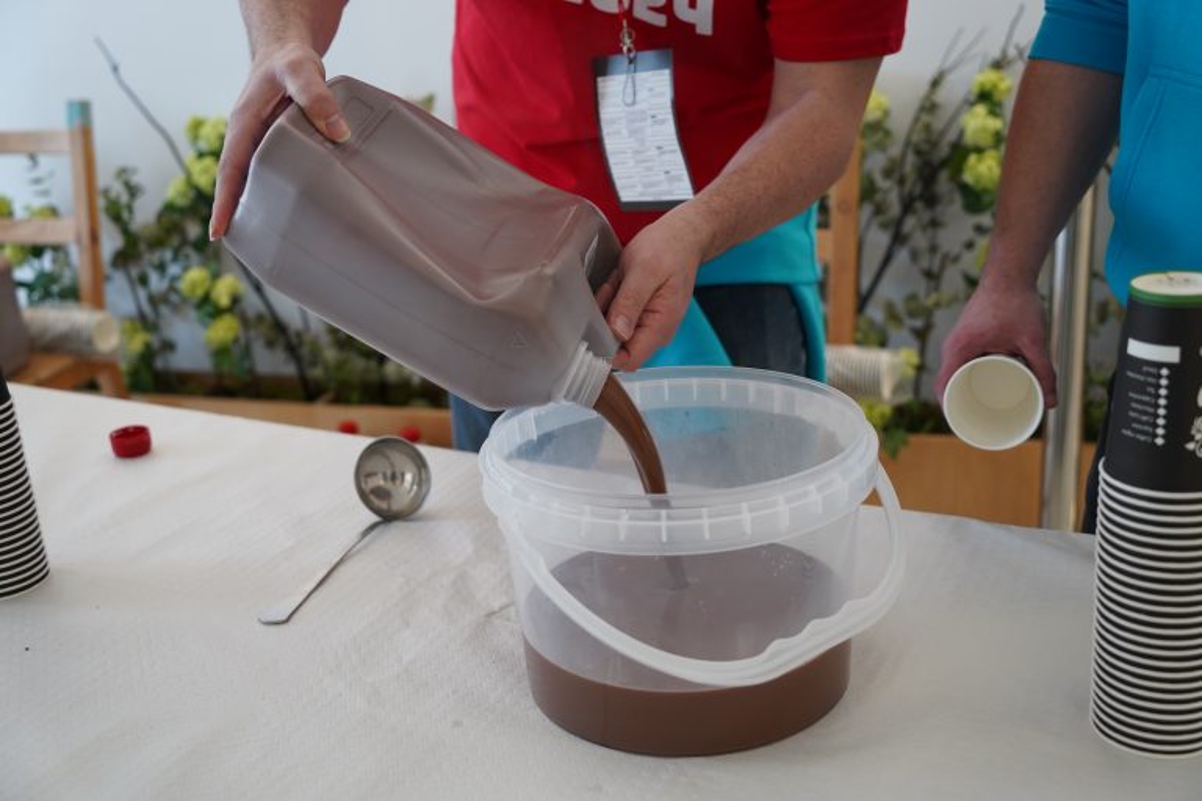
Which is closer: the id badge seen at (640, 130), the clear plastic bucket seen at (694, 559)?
The clear plastic bucket.

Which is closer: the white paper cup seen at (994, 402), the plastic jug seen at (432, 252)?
The plastic jug.

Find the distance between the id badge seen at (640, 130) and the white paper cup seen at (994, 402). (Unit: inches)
16.3in.

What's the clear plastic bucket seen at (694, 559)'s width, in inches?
10.3in.

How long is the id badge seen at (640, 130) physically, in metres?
0.139m.

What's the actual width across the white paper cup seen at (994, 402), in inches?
3.0in.

